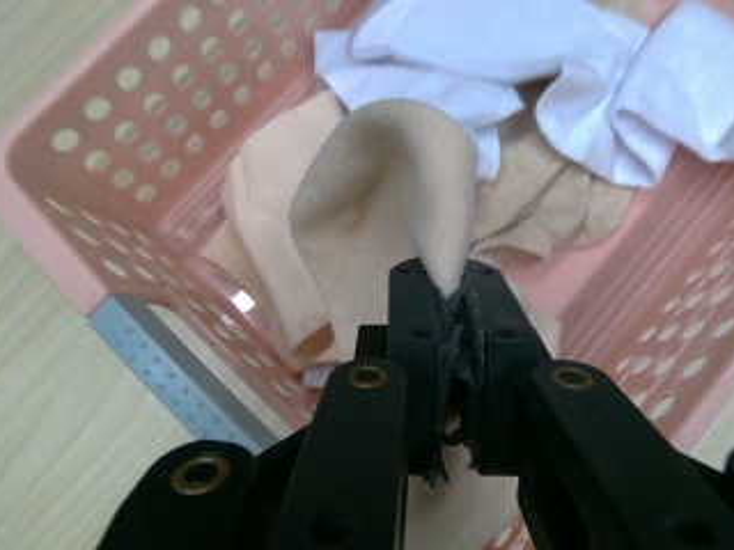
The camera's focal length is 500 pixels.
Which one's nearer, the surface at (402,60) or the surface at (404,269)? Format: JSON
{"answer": "surface at (404,269)"}

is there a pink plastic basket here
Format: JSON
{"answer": true}

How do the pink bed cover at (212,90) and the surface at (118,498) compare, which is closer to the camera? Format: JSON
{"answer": null}

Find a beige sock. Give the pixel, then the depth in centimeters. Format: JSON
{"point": [395, 195], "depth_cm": 13.1}

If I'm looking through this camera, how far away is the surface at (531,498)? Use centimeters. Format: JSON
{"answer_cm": 7.5}

